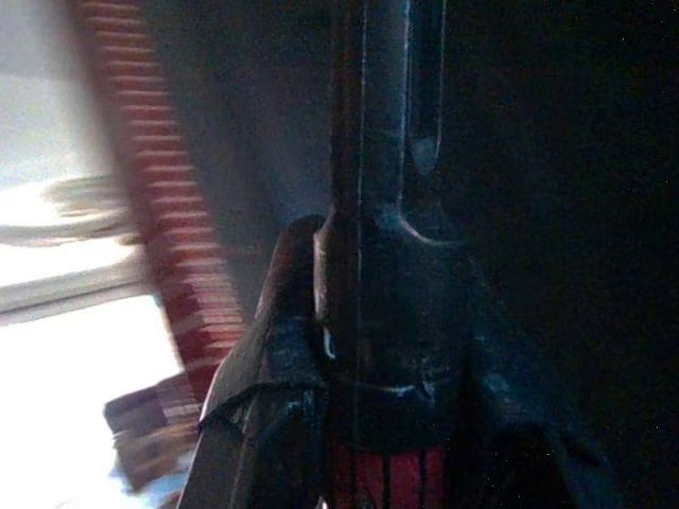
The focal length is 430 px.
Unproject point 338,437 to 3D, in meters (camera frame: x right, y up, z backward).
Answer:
(-0.001, -0.026, -0.062)

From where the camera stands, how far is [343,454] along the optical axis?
0.204 ft

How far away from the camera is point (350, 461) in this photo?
6.2 cm

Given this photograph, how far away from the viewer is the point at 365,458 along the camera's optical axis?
61 mm

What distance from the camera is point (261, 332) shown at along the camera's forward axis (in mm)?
62

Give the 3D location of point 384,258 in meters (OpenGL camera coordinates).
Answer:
(0.005, -0.001, -0.057)

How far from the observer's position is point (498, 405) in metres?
0.054

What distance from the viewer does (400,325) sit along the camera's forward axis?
0.189 feet

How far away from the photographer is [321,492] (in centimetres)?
6.0

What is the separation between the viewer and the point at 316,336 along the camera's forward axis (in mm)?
62

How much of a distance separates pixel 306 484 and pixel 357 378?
0.049ft

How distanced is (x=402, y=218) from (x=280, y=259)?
2.7 centimetres

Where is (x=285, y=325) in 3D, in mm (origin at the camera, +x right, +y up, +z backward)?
(-8, -10, -62)

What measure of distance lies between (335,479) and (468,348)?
27mm

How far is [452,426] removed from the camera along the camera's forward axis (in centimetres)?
6.1

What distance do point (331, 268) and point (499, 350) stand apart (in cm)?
2.5

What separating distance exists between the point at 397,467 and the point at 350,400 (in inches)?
0.46

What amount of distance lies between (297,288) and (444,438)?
3.0 cm
